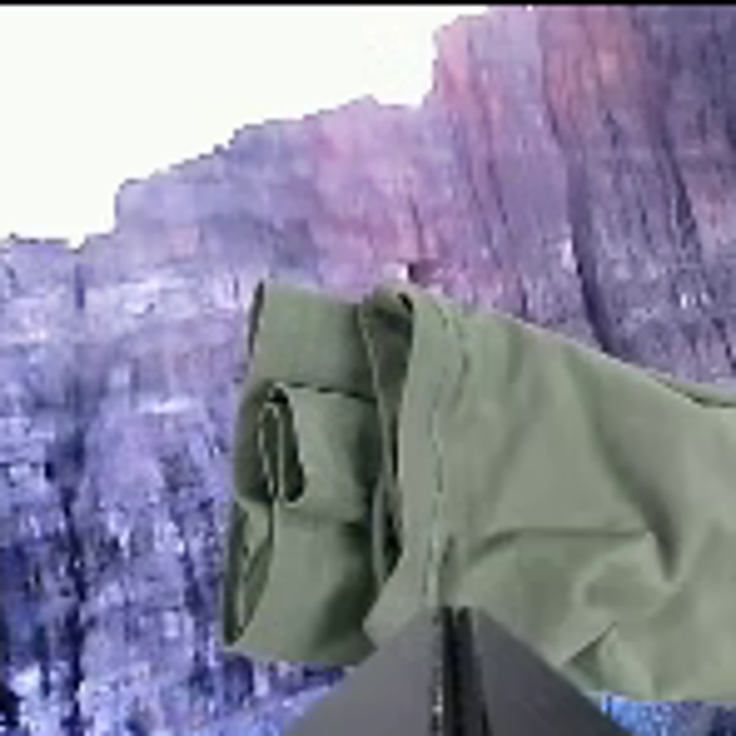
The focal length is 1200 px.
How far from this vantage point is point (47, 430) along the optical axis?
0.458 meters

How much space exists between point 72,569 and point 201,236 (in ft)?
0.486

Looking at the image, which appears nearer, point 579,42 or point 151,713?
point 151,713

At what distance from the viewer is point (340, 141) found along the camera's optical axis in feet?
1.786

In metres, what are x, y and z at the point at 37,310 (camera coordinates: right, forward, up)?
(-0.128, 0.468, 0.022)

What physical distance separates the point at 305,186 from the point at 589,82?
0.175 meters

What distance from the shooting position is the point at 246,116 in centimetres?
52.7

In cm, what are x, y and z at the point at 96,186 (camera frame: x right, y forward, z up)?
(-10.9, 49.1, 7.3)

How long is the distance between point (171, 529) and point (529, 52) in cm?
30.2

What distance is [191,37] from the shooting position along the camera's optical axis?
20.65 inches

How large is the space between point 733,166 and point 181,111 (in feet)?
0.996

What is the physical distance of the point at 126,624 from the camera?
451 mm

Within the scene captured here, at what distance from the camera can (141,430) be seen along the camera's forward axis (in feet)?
1.549

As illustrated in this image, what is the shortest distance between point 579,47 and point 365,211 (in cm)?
16.1

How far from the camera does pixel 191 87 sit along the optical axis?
519 mm

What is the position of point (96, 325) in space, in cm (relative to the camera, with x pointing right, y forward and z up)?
(-10.7, 47.6, 1.7)

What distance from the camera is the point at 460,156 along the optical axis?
57.3 centimetres

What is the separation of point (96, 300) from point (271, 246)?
0.080m

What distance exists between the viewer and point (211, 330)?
1.632 ft
